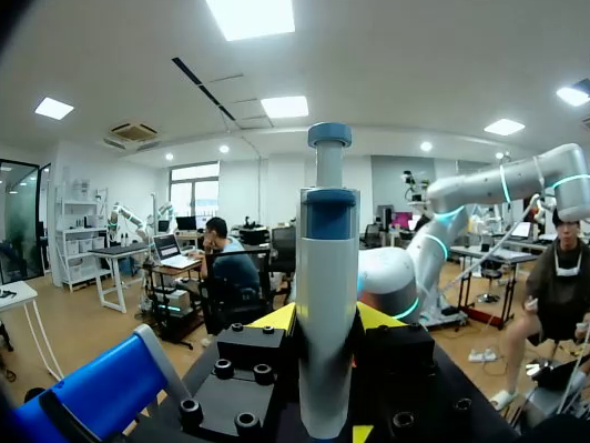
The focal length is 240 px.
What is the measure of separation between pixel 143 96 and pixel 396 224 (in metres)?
5.33

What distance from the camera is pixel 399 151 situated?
4795 mm

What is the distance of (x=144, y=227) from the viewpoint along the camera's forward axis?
2308 millimetres

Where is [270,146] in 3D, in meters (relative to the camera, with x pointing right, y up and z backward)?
(-0.529, 1.522, -4.605)

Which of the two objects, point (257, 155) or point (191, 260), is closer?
point (191, 260)

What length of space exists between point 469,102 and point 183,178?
648.7cm

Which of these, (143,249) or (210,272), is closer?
(210,272)

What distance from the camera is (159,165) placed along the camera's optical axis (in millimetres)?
5418

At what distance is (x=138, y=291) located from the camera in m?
3.02

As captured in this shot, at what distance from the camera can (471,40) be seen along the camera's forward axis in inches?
43.92

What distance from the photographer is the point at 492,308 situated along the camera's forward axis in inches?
75.33

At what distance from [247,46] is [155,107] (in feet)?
5.52

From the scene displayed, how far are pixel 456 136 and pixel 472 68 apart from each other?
225.1cm

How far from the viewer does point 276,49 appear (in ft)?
5.66

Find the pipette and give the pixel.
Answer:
[327, 239]

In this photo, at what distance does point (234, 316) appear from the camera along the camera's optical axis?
4.632 feet

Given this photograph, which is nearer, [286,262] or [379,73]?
[379,73]

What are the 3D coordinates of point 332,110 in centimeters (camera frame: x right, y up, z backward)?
(51.1, 162.7, -315.1)
